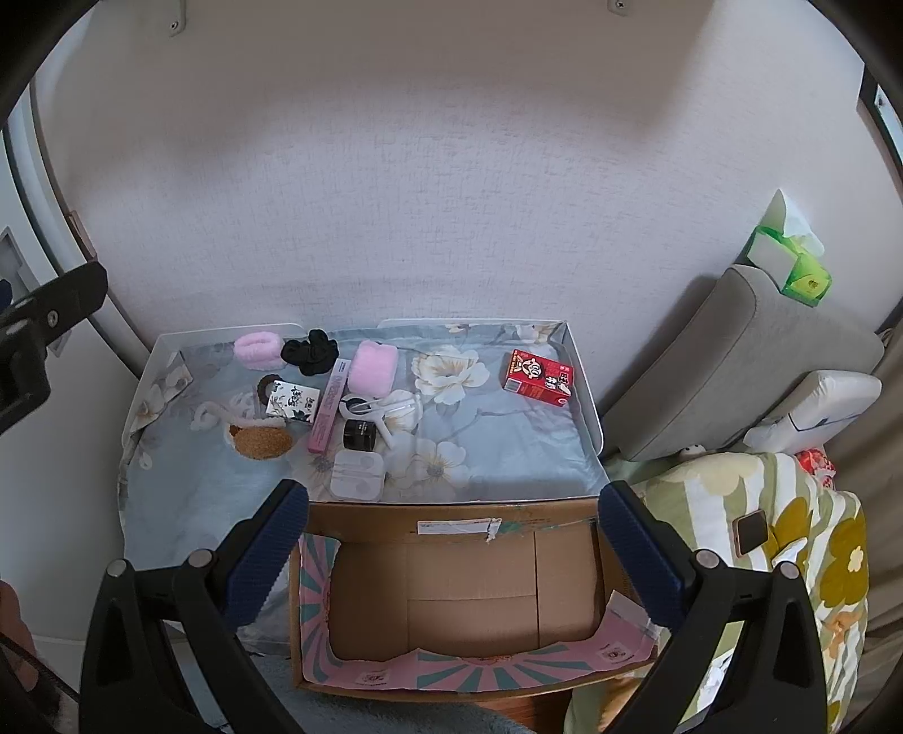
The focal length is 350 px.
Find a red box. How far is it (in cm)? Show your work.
Location: (538, 376)
Opposite edges: (506, 368), (571, 388)
Span in the image = sqrt((571 - 506)^2 + (388 - 368)^2) = 68 px
Physical span ≈ 8.6 cm
Depth = focal length * physical span / span in the image = 350 * 8.6 / 68 = 44.3 cm
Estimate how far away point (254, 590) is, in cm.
6.6
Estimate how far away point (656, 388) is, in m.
0.45
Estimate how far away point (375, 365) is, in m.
0.44
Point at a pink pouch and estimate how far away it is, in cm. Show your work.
Location: (372, 367)
Opposite edges: (351, 366), (395, 375)
Span in the image = sqrt((395 - 351)^2 + (375 - 366)^2) = 45 px
Physical span ≈ 5.9 cm
Depth = focal length * physical span / span in the image = 350 * 5.9 / 45 = 45.9 cm
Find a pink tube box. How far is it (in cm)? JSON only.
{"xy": [327, 404], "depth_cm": 41.3}
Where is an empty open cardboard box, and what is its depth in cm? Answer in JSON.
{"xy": [468, 592], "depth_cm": 30.6}
